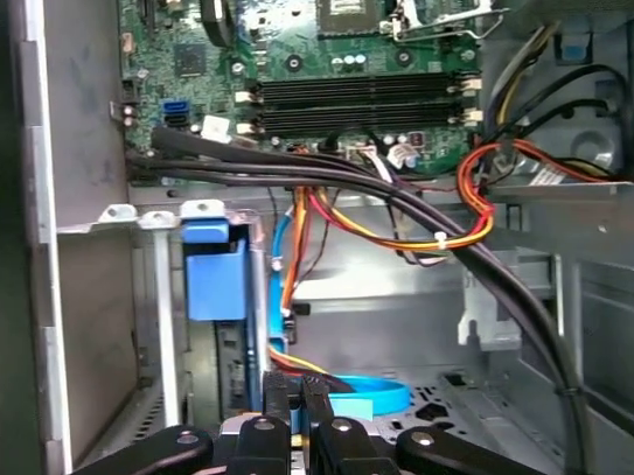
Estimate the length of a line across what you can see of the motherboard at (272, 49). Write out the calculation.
Real size ≈ 24.3 cm
Edge pixels: (122, 49), (476, 49)
Size in the image = 476 − 122 = 354 px
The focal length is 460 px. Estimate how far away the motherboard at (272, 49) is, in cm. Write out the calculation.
Depth = focal length × real size / size in the image = 460 × 24.3 / 354 = 31.6 cm
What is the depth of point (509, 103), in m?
0.31
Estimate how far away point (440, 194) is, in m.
0.32
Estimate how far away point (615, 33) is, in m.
0.32
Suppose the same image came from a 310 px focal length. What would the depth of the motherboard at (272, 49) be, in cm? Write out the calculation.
Depth = focal length × real size / size in the image = 310 × 24.3 / 354 = 21.3 cm
